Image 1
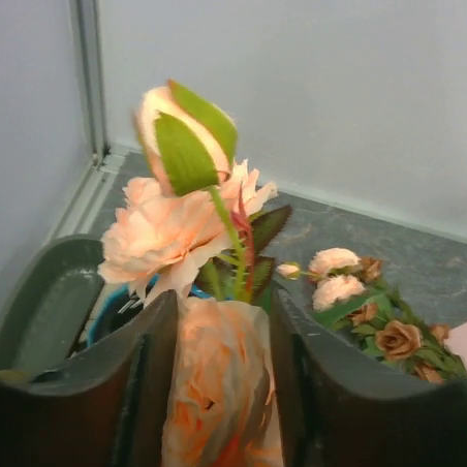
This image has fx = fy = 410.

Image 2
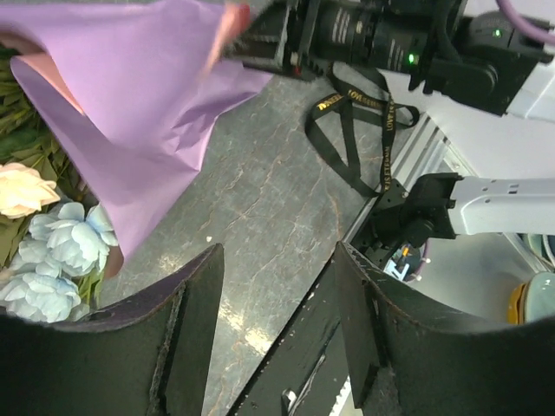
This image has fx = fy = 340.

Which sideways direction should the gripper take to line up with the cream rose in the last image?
left
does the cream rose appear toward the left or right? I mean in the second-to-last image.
right
